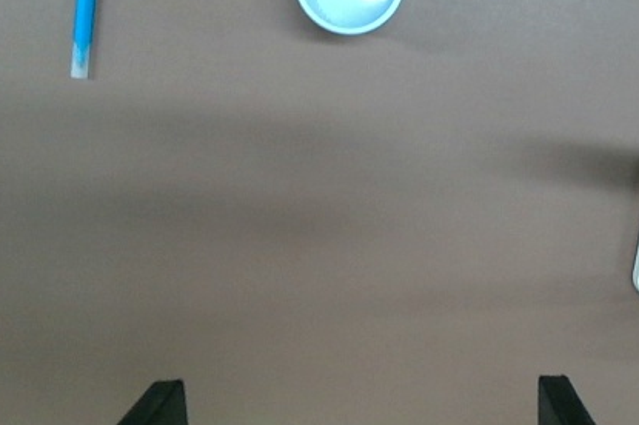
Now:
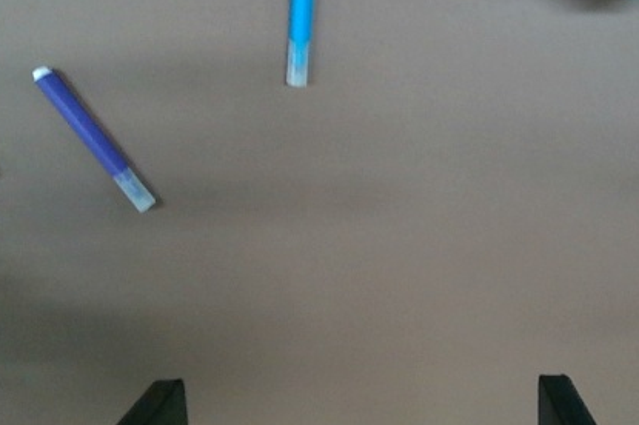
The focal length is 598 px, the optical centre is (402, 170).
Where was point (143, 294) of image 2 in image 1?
out of view
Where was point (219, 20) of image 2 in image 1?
[20, 20]
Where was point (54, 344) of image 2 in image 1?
out of view
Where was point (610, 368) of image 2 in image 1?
[346, 347]
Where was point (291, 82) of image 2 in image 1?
[74, 74]
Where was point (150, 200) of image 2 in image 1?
out of view
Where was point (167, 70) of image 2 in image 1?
out of view
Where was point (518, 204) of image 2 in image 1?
[260, 192]
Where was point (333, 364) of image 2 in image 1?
[105, 317]
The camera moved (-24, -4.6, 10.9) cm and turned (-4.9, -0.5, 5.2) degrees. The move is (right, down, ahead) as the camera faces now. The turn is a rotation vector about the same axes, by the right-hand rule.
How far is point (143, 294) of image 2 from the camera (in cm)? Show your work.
Same point in image 1: out of view, so can't triangulate
Depth by eye ≈ 51.9 cm
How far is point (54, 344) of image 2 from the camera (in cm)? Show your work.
Same point in image 1: out of view, so can't triangulate
Depth by eye ≈ 53.0 cm
